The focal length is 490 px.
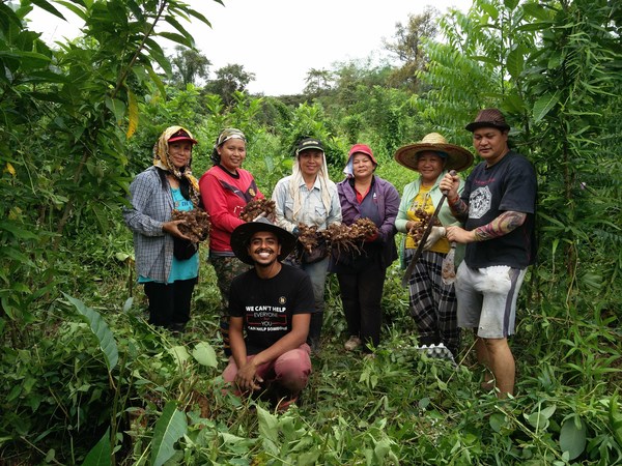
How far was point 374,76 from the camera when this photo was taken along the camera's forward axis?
1359 inches

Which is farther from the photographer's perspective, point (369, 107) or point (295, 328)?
point (369, 107)

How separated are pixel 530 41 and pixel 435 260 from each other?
5.59 ft

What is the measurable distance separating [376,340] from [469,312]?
112cm

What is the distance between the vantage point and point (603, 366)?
2.61 metres

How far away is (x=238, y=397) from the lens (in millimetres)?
2643

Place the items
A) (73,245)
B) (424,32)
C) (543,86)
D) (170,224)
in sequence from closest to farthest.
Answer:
(543,86)
(170,224)
(73,245)
(424,32)

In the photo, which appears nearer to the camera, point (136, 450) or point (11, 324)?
point (136, 450)

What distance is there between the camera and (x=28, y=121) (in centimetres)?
214

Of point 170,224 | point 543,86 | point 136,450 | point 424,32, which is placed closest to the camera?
point 136,450

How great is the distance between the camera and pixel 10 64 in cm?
176

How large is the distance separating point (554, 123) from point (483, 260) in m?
0.88

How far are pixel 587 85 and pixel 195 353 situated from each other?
2475mm

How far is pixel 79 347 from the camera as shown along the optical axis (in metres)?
2.43

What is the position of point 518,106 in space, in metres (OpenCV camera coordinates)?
(1.28, -0.78, 3.04)

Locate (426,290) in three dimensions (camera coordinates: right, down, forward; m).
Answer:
(0.89, 0.44, 3.78)

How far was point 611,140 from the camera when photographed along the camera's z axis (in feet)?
9.20

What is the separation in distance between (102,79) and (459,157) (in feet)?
8.48

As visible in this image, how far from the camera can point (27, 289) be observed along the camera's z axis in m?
2.07

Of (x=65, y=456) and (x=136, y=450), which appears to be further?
(x=65, y=456)

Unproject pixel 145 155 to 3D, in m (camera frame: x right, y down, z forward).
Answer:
(-1.95, -0.91, 5.81)

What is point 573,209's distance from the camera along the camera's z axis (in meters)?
2.81

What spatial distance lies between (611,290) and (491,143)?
109 centimetres
